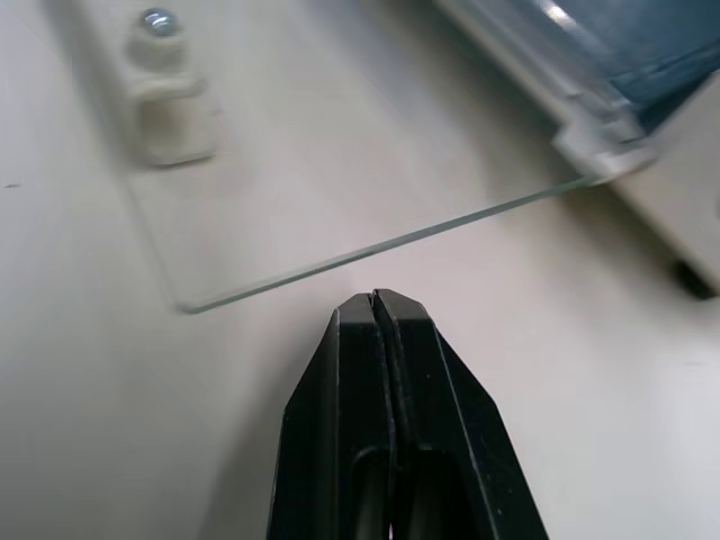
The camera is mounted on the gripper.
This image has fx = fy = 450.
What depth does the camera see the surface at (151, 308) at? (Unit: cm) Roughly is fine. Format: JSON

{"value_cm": 10}

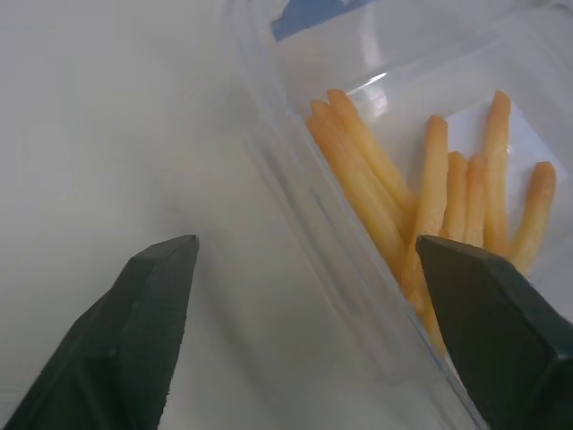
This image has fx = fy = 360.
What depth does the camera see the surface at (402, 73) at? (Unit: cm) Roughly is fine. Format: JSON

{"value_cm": 17}

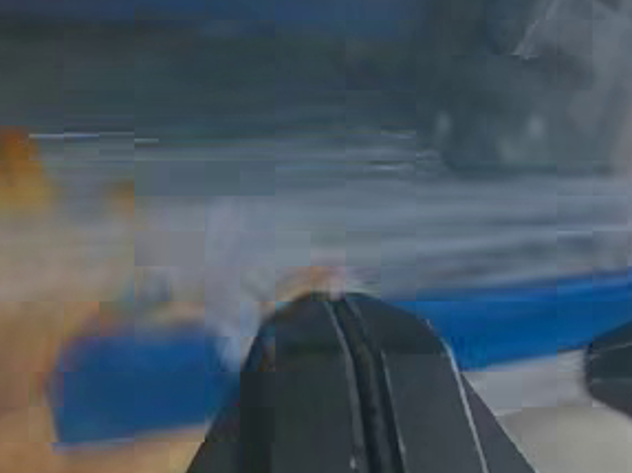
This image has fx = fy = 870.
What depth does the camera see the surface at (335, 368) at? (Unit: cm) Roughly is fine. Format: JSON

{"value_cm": 8}

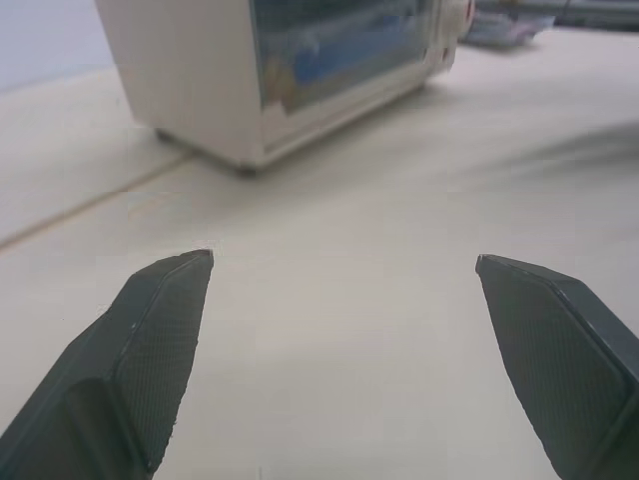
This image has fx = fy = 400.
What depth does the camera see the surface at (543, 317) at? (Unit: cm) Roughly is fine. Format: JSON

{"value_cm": 7}

